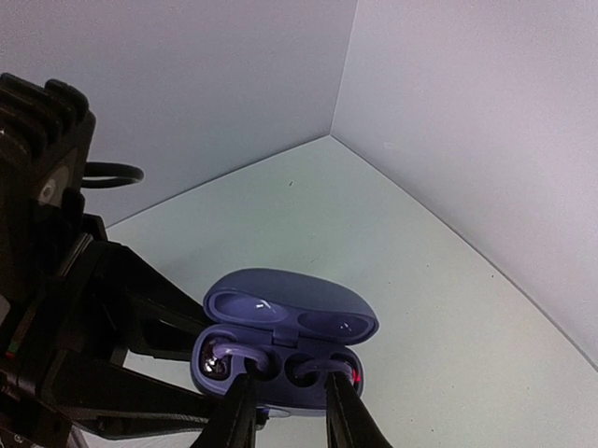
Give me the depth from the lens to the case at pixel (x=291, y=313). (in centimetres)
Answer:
10.6 cm
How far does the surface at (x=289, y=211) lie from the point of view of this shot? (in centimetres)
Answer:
57.7 cm
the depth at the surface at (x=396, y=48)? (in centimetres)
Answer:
52.9 cm
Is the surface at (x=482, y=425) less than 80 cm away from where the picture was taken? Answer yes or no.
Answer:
yes
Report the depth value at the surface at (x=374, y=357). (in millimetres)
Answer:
410 mm
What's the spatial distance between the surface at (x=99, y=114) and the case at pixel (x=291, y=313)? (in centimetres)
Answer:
42.2 cm
